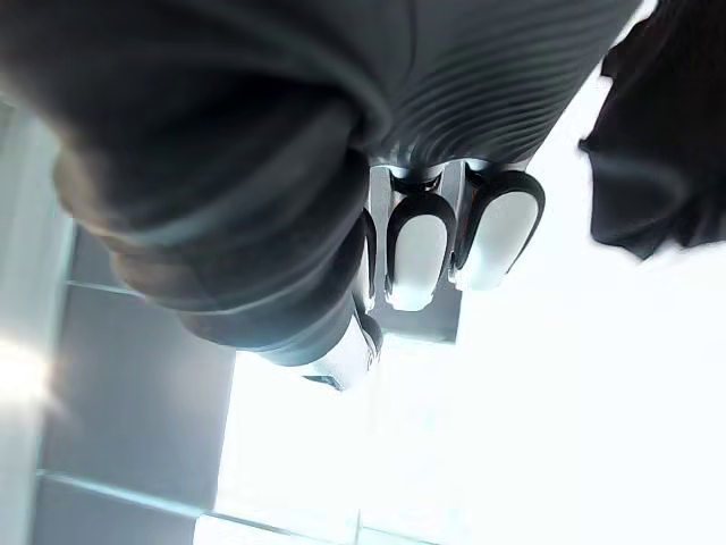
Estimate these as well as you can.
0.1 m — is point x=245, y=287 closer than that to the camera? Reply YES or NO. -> YES
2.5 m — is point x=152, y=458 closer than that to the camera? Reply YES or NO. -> YES
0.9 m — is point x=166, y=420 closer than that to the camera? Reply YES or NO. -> NO
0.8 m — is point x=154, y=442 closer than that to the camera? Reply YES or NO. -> NO
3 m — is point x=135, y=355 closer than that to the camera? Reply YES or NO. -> YES
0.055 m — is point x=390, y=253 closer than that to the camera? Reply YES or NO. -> NO
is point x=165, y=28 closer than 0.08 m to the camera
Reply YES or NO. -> YES
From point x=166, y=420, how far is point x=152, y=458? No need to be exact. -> 0.2 m
